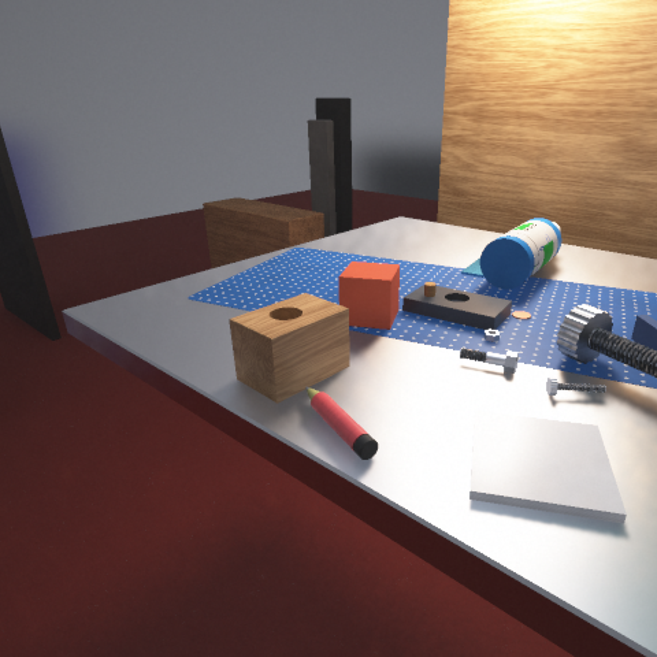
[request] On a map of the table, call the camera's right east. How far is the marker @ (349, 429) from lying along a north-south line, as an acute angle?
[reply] ~27 degrees
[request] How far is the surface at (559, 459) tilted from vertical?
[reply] ~90 degrees
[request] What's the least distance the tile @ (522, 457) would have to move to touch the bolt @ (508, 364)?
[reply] ~67mm
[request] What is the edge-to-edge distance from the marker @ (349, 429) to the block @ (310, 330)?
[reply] ~7mm
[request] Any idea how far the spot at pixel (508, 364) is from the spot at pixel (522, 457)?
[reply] ~116mm
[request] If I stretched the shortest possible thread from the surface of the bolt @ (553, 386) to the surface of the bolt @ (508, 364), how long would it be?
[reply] ~28mm
